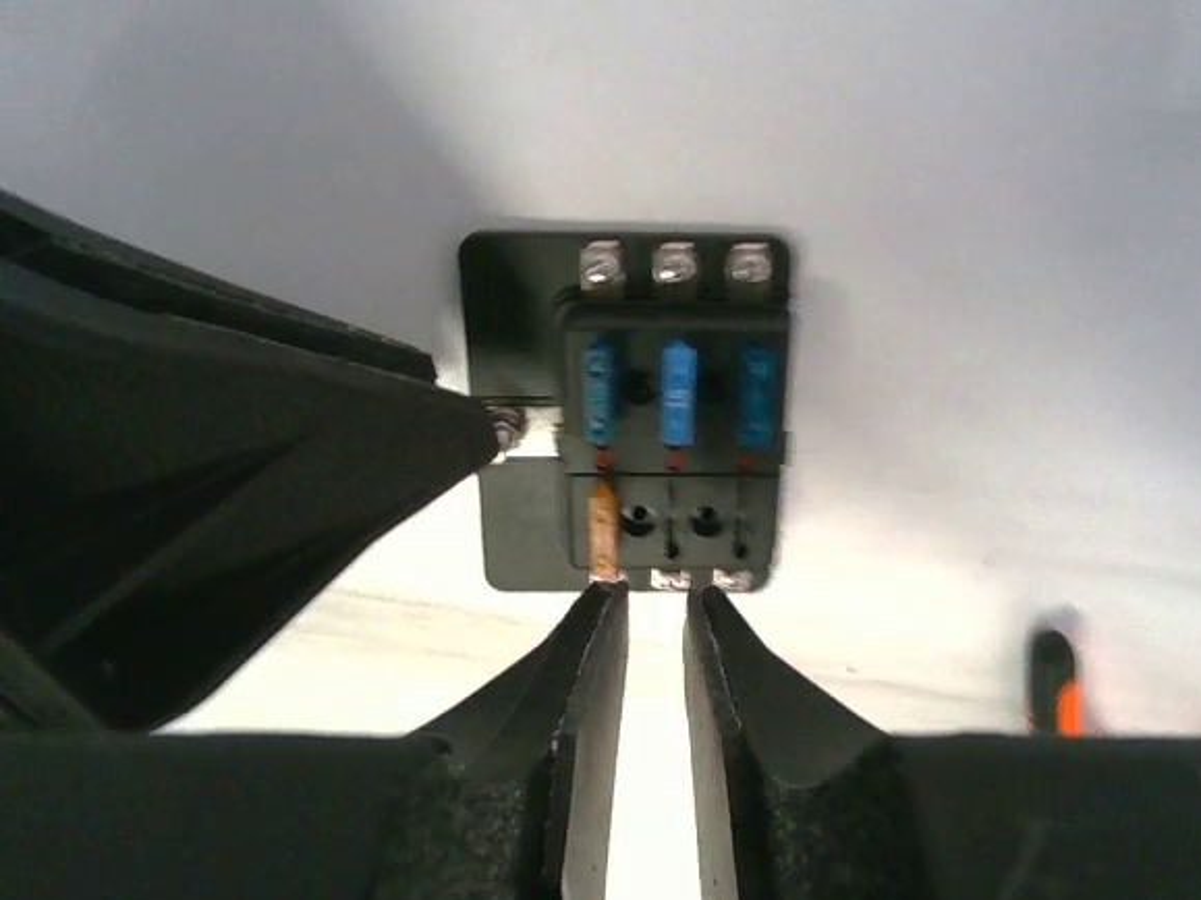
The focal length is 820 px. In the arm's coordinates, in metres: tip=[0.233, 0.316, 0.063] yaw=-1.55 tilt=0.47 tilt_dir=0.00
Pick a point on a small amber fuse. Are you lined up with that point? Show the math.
Small amber fuse: pixel (602, 502)
Going straight down, the gripper lands at: (643, 532)
Offset right in the image ≈ -0.008 m
Offset up in the image ≈ 0.008 m
Image right, in the arm's axes = (cos(yaw), sin(yaw)) = (cos(-1.55), sin(-1.55)) = (0.021, -1.000)
Image up, in the arm's axes = (-sin(yaw), cos(yaw)) = (1.000, 0.021)
Move = offset right * image right + offset up * image up = -0.008 * (0.021, -1.000) + 0.008 * (1.000, 0.021) = (0.008, 0.008) m
New position = tip + move = (0.233, 0.316) + (0.008, 0.008) = (0.241, 0.324) m
Length of the move = sqrt(0.008^2 + 0.008^2) = 0.011 m
Lined up (within 0.02 m)? 0.011 < 0.02, so yes
